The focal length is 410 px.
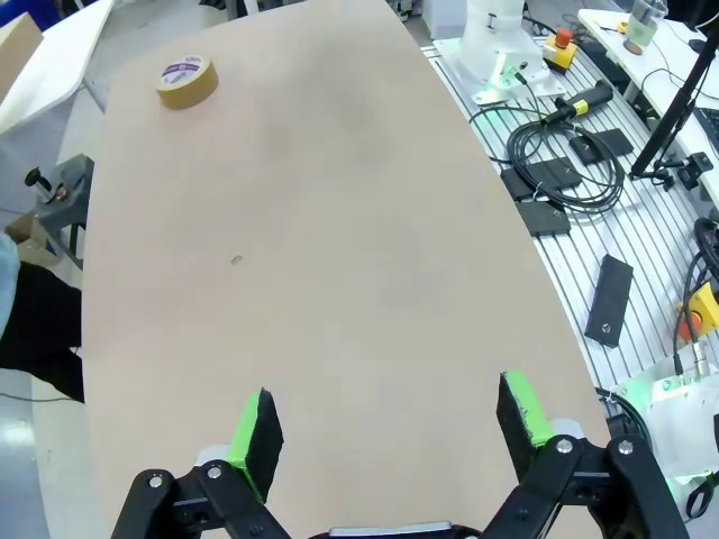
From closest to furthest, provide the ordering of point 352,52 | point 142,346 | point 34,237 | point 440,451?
point 440,451 < point 142,346 < point 352,52 < point 34,237

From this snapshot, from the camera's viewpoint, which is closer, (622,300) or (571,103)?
(622,300)

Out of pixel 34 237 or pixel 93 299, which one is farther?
pixel 34 237

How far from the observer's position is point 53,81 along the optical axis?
76.3 centimetres

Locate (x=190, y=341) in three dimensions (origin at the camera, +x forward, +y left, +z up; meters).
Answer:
(0.447, 0.195, -0.080)

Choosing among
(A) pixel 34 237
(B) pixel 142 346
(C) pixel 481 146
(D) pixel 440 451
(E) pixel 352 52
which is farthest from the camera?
(A) pixel 34 237

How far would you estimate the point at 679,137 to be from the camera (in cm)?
64.0

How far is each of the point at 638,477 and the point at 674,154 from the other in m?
0.935

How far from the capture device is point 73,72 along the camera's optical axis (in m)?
0.763

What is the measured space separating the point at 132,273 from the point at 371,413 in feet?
1.177

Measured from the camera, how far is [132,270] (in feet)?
1.614

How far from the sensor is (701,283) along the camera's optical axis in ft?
1.737

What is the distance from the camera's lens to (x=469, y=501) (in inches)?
14.14

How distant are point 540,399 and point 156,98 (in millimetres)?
767

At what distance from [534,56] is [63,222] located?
5.181 ft

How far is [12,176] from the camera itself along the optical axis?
1.874 metres

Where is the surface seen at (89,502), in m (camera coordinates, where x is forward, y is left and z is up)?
(1.132, 1.019, -0.872)

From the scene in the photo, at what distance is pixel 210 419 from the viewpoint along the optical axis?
16.11 inches

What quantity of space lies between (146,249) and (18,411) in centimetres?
158.8

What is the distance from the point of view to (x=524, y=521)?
0.226ft

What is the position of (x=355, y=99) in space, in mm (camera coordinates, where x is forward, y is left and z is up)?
(588, 2, 269)

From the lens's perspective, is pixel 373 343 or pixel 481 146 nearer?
pixel 373 343

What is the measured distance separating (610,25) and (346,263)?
1.009 metres
